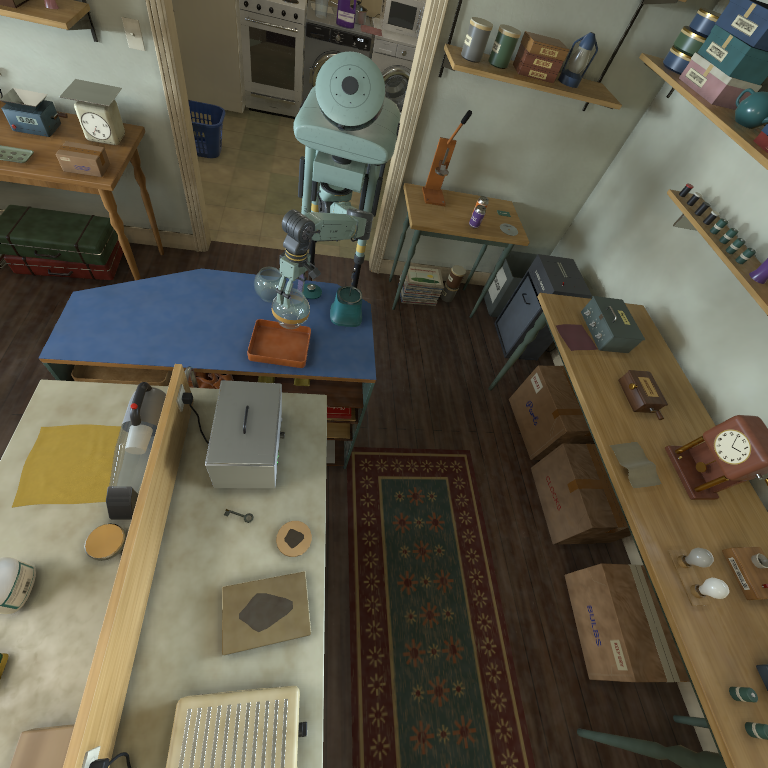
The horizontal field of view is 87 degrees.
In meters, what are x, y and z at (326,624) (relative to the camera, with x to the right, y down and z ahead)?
(-0.250, 1.044, 1.735)

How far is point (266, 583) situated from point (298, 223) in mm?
960

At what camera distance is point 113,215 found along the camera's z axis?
79.40 inches

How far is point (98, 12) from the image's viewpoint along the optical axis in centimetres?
179.5

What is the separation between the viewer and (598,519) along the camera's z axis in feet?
6.292

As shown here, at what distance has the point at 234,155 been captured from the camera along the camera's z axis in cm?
361.3

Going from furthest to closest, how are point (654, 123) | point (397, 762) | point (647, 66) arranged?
point (654, 123) → point (647, 66) → point (397, 762)

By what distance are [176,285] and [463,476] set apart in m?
1.711

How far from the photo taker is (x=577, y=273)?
8.262ft

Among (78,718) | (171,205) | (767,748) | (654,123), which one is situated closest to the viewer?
(78,718)

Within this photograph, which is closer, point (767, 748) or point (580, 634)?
point (767, 748)

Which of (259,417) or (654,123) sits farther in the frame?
(654,123)

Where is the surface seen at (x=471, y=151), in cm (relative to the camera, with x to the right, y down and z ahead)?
(52.9, -140.5, 241.4)

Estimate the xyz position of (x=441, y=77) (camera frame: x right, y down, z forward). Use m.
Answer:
(0.301, -1.604, 2.090)

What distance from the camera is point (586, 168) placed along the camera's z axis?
255.2 centimetres

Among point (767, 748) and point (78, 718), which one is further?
point (767, 748)

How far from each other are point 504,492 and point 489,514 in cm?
17.3

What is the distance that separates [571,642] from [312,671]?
1.499 m

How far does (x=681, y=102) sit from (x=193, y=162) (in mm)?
2695

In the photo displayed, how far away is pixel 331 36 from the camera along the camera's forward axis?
11.989 ft

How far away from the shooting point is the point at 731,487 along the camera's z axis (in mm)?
1603

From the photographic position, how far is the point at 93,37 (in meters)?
1.856

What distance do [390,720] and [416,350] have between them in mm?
1959
